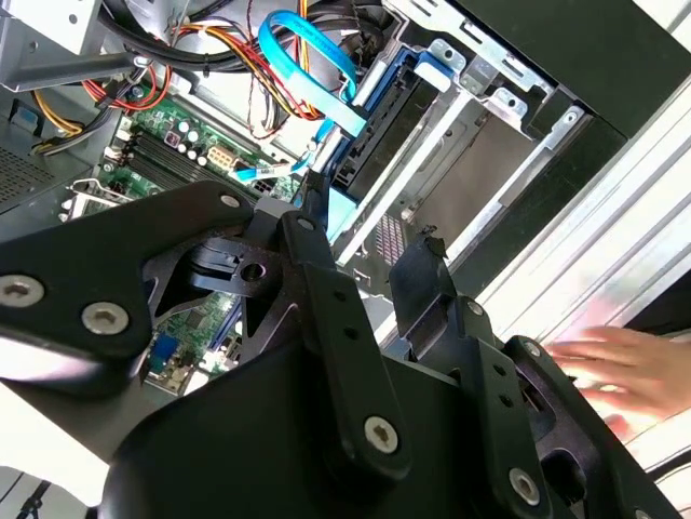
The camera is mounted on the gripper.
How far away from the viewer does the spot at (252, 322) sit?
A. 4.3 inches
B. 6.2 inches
A.
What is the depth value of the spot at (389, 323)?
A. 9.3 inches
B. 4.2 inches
A.
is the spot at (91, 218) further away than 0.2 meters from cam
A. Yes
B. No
B.
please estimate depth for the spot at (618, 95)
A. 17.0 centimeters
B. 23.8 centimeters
A.
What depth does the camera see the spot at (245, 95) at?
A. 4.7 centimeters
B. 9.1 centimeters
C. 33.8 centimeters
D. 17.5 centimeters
C.
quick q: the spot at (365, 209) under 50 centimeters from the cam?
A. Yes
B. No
A.
